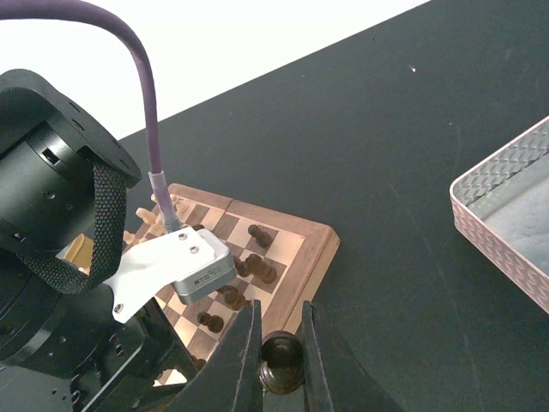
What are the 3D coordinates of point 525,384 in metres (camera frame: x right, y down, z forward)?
(0.162, 0.113, 0.212)

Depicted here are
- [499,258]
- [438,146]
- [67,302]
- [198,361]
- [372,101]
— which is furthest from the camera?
[372,101]

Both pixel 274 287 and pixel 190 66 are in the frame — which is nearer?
pixel 274 287

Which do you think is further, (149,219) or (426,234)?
(149,219)

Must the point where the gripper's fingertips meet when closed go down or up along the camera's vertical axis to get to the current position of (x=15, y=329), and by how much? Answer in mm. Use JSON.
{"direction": "down", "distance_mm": 25}

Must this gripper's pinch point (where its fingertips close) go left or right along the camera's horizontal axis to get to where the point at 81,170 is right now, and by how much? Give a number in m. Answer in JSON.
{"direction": "left", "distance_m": 0.084}

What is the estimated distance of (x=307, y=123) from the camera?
46.4cm

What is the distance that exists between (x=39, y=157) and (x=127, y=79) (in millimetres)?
623

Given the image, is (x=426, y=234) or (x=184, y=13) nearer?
(x=426, y=234)

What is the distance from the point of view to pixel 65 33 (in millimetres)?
606

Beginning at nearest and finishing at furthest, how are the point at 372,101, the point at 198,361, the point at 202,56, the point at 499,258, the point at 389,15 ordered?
the point at 499,258 → the point at 198,361 → the point at 372,101 → the point at 389,15 → the point at 202,56

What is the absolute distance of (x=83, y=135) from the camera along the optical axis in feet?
0.462

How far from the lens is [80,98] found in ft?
2.387

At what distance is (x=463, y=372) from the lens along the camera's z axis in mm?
231

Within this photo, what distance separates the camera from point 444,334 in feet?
0.815

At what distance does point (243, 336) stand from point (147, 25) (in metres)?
0.653

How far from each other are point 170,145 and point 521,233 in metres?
0.552

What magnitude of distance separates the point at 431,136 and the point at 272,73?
0.332 meters

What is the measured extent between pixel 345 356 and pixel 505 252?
218 mm

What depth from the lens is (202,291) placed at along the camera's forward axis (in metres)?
0.215

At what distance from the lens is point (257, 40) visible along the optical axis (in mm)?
592

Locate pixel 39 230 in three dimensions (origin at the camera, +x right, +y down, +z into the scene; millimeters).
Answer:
(-101, 10, 145)

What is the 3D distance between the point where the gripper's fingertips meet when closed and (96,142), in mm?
115

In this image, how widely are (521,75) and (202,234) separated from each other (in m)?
0.356

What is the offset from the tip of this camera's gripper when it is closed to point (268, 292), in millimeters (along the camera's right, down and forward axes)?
(-5, 47, 220)

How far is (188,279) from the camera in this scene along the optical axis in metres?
0.207

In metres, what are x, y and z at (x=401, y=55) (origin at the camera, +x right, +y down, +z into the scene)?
(0.175, -0.203, 0.447)
